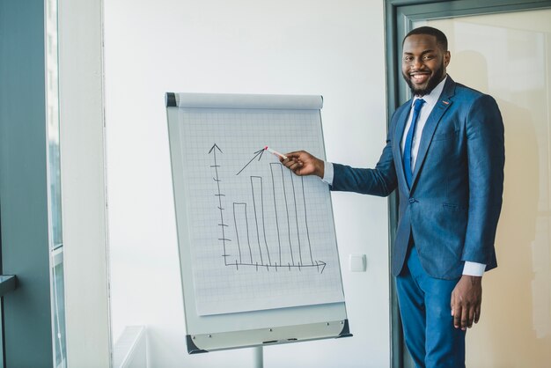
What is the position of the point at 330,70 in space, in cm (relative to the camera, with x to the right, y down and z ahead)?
(26, -53, 225)

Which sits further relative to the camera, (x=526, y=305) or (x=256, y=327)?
(x=526, y=305)

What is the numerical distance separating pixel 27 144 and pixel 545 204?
208 cm

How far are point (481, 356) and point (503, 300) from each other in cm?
29

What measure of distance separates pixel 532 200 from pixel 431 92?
76 cm

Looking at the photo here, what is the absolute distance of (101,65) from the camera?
1747mm

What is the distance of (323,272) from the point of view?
172cm

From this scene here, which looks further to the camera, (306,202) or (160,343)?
(160,343)

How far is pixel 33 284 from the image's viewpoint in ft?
5.29

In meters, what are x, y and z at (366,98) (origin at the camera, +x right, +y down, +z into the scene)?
(0.42, -0.40, 2.23)

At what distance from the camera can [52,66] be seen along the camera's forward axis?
1.66 meters

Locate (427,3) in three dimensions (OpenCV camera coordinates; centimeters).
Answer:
(68, -81, 216)

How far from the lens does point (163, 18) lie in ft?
7.43

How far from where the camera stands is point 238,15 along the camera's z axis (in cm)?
227

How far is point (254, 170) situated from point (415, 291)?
775 millimetres

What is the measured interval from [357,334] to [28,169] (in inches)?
63.1

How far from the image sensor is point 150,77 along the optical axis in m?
2.27

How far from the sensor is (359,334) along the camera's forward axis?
90.7 inches

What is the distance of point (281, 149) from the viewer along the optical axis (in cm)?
180

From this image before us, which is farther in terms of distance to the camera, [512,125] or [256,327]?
[512,125]

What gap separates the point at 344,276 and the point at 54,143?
54.4 inches
